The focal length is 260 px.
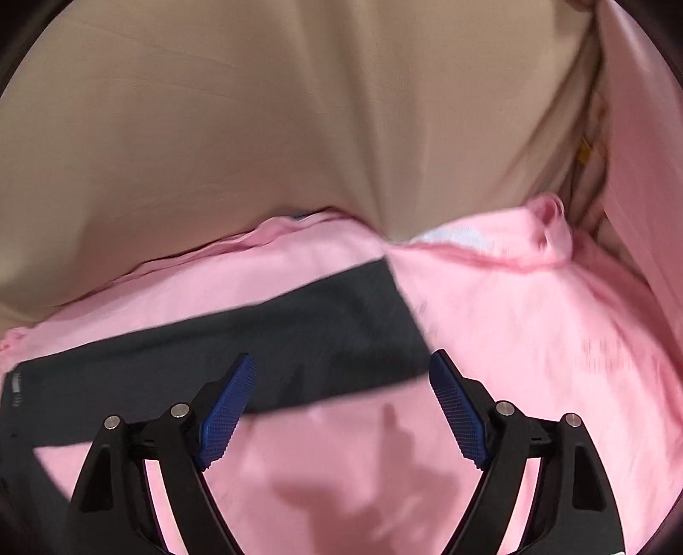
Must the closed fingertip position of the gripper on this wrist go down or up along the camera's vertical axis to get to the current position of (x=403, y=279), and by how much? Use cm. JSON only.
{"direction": "up", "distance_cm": 4.4}

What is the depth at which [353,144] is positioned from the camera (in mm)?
159

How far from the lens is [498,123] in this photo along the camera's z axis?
13.6cm

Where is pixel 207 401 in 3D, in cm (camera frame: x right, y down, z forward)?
(-4.6, 3.8, 7.5)

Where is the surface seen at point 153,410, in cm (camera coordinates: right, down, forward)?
(-13.9, 8.9, 14.1)

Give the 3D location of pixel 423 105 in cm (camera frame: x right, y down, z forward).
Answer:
(5.0, -11.4, 12.9)

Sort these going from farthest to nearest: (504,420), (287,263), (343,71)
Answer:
(287,263), (343,71), (504,420)

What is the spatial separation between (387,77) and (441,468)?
21.3 centimetres

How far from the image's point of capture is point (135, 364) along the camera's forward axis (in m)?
0.165

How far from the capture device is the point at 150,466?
4.00 inches

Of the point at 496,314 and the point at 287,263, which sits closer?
the point at 496,314

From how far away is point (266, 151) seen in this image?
166 millimetres

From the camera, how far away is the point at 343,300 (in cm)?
18.6

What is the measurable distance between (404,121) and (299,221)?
5.22 inches

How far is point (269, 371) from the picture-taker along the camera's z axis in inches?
6.19

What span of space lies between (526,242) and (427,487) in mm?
200

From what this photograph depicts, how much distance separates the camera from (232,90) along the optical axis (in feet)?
0.401

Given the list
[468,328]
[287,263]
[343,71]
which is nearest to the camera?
[343,71]

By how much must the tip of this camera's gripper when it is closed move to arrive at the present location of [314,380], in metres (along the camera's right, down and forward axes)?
(-0.018, 0.018, 0.021)

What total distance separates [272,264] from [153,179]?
13.1 cm

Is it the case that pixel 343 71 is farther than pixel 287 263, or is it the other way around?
pixel 287 263

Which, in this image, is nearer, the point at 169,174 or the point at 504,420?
the point at 504,420

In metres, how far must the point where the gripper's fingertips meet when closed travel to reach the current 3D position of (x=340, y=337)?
0.039

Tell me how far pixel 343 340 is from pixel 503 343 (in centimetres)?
10.6

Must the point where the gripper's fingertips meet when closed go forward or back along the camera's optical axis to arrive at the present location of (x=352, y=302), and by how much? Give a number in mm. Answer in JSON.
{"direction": "forward", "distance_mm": 55}

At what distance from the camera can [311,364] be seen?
157 mm

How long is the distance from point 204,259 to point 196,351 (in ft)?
0.359
